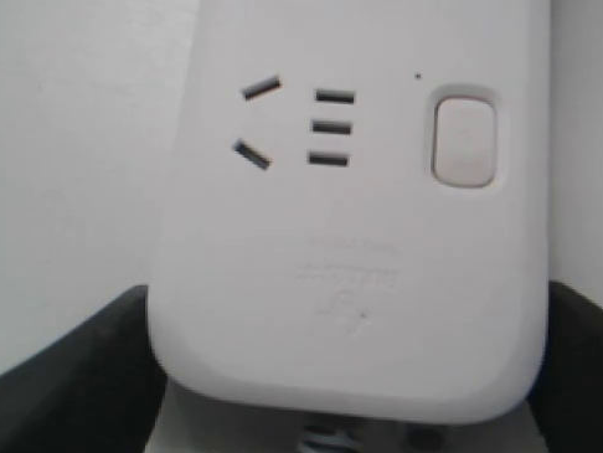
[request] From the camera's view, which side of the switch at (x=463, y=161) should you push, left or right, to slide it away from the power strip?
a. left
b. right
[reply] a
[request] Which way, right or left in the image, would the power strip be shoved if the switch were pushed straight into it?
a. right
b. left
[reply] b
